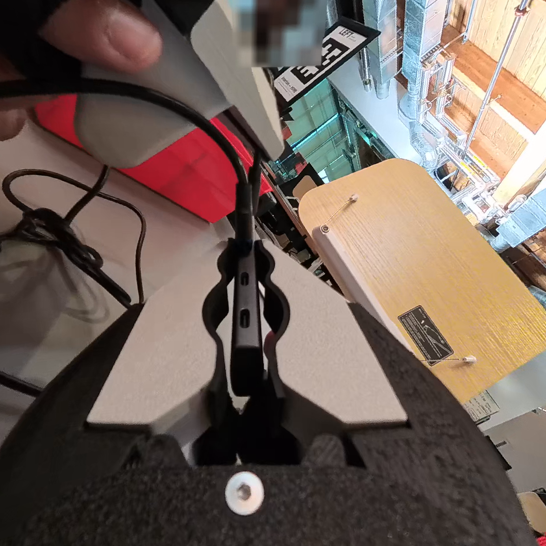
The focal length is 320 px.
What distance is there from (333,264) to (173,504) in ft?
1.344

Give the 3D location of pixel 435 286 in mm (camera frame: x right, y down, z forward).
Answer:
(219, 20, 452)

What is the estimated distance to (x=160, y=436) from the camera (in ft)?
0.196

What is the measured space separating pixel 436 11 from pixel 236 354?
4.664 m

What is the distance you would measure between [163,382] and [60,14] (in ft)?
0.298

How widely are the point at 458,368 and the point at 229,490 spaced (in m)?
0.438

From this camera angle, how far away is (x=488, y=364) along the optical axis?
1.370ft

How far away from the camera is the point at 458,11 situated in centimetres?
391.2

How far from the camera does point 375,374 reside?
75 mm

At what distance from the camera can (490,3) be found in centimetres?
350.6

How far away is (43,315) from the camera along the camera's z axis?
146mm

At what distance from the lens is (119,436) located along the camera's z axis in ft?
0.194

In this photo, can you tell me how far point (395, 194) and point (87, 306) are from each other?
465 millimetres

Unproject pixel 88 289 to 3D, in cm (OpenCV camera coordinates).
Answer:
(-11.1, 1.0, 18.2)

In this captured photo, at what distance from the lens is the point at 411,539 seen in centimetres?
4.6

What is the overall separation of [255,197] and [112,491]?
11.7 cm

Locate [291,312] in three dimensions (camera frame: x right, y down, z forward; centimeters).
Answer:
(0.5, 1.2, 9.2)

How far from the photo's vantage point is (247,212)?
0.402 feet
